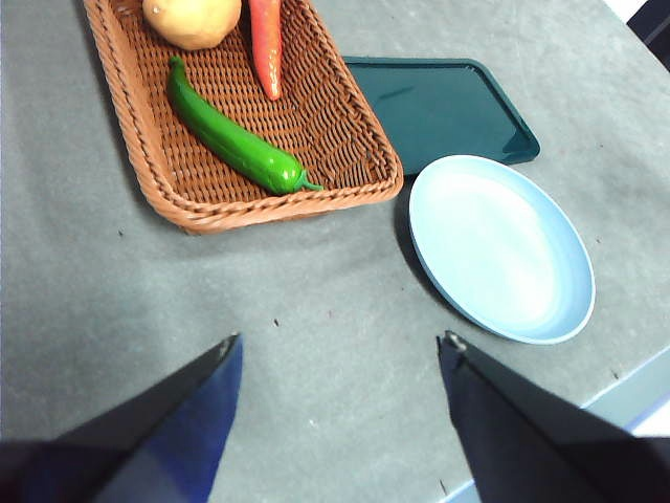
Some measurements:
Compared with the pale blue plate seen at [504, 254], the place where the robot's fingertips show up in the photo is lower.
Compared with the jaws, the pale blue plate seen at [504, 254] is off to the right.
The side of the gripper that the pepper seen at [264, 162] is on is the left.
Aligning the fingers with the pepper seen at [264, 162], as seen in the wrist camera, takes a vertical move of 10 mm up.
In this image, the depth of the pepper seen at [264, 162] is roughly 357 mm.
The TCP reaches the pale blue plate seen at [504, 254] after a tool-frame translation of 158 mm right, 93 mm down and 321 mm forward.
